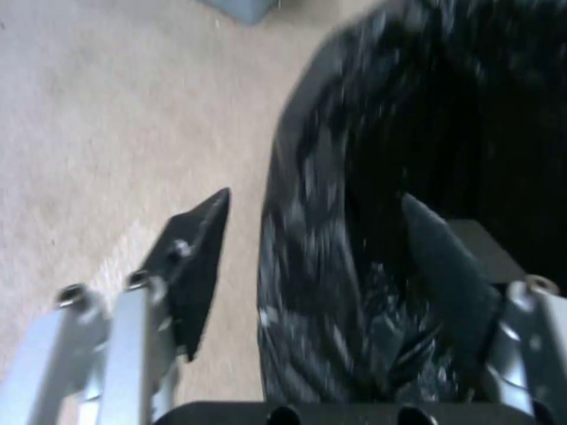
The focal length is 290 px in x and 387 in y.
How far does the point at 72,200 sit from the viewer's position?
376 mm

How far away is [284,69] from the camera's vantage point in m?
0.486

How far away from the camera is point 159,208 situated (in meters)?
0.377

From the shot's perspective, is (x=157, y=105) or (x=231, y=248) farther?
(x=157, y=105)

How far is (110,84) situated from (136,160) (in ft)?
0.430

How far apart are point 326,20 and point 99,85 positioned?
0.399m

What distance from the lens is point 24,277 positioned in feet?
1.099

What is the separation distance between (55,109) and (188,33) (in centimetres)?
22.6

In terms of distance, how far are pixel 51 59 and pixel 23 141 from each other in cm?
13.2

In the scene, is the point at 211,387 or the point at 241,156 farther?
the point at 241,156

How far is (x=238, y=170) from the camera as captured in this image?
40.4cm

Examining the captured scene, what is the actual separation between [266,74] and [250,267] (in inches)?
10.15

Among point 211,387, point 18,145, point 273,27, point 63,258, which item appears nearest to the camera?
point 211,387

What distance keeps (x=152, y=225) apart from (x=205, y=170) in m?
0.088

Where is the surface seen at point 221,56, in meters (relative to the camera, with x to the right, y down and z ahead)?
(-0.105, -0.206, 0.491)

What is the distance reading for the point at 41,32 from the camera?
0.497m

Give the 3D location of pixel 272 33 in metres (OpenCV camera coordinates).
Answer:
(-0.020, -0.249, 0.520)

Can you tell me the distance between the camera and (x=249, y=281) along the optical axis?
0.345 metres

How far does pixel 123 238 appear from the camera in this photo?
359 mm

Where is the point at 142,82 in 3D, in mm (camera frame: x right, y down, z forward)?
(-225, -163, 462)

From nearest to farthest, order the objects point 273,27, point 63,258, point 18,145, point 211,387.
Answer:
1. point 211,387
2. point 63,258
3. point 18,145
4. point 273,27

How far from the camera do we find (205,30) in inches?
20.28

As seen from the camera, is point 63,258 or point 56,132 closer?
point 63,258
